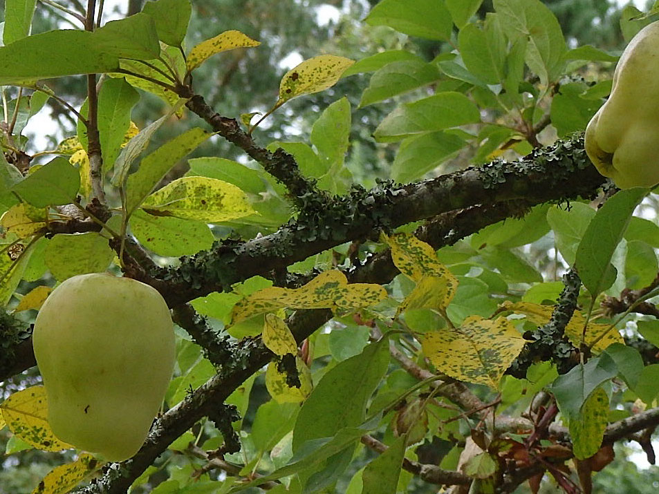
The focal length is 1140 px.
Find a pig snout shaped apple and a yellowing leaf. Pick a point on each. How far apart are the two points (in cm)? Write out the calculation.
Pig snout shaped apple: at (104, 362), depth ≈ 49.1 cm
Yellowing leaf: at (310, 296), depth ≈ 54.6 cm
Difference in the image plane ≈ 8.9 cm
Depth difference = 54.6 - 49.1 = 5.5 cm
Distance = sqrt(difference in the image plane^2 + depth difference^2) = sqrt(8.9^2 + 5.5^2) = 10.5 cm
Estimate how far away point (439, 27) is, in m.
0.84
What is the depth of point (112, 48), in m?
0.54
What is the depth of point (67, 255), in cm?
56.2
